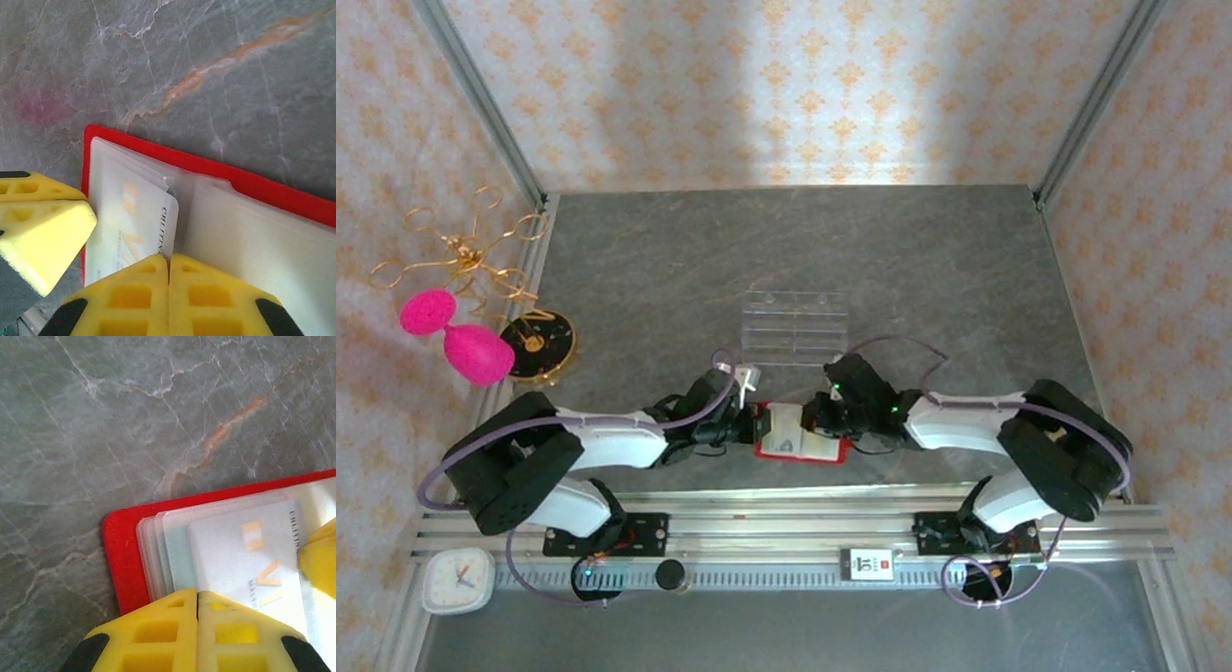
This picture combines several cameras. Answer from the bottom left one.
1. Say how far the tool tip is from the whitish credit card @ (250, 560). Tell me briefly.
The straight-line distance between the gripper tips and the whitish credit card @ (250, 560) is 0.027 m.
